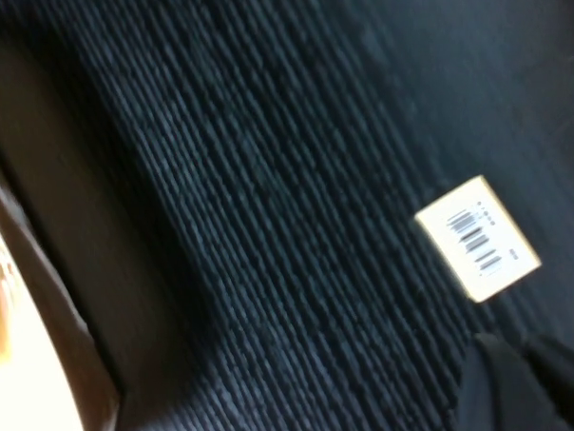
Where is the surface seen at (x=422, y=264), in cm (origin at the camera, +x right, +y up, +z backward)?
(4.5, -1.6, -19.1)

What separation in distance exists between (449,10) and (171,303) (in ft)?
0.439

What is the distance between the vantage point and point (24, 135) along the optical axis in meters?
0.194

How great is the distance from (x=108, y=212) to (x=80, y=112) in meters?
0.035

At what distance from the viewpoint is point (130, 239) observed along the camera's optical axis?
19.5 cm

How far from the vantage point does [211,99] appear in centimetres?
19.3

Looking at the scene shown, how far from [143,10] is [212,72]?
3.1 cm

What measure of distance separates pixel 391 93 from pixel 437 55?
1.9cm

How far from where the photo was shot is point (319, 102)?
0.191 m

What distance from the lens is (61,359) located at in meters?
0.163

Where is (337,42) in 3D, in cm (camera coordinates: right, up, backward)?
(1.7, 5.7, -19.1)

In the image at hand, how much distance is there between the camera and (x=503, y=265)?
0.618 feet

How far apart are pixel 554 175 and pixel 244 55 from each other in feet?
0.356

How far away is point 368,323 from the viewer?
19.1 cm

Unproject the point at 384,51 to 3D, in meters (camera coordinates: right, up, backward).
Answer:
(0.032, 0.054, -0.190)

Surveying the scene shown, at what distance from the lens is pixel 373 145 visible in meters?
0.191

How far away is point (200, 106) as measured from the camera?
0.193 metres
